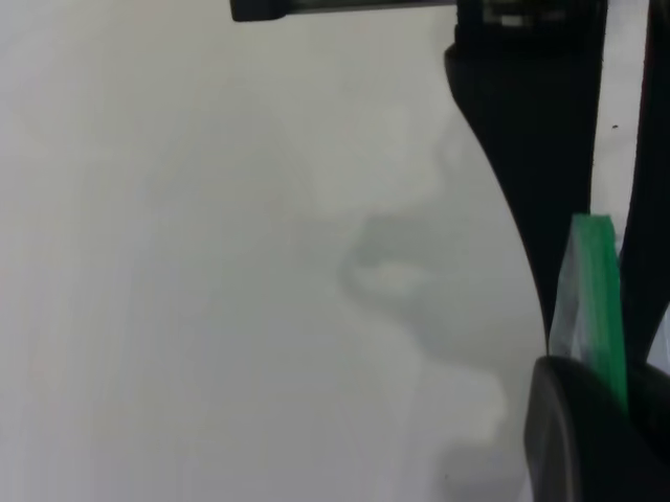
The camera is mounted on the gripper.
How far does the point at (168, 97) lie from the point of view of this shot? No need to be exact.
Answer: 35 cm
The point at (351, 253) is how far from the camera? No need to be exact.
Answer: 30 cm
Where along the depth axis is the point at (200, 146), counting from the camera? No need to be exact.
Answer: 34 cm
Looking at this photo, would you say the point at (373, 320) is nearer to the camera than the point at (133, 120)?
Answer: yes
